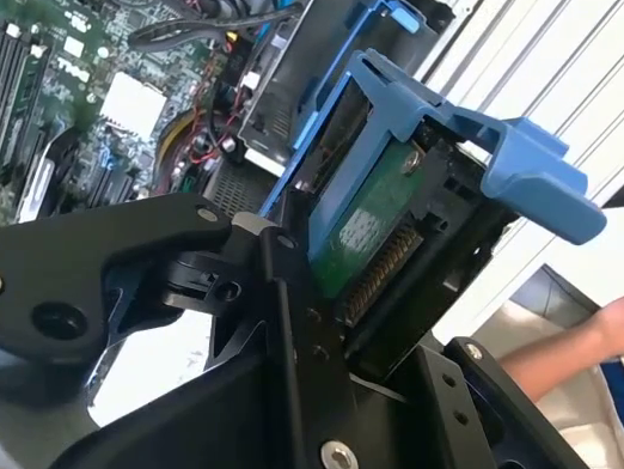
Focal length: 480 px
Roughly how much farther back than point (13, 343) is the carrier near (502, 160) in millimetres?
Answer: 24 mm.
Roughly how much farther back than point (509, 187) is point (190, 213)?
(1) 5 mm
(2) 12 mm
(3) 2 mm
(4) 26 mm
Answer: 4
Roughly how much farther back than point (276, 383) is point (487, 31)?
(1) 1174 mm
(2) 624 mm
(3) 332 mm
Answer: 3
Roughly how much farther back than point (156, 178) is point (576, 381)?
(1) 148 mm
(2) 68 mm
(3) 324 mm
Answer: 3
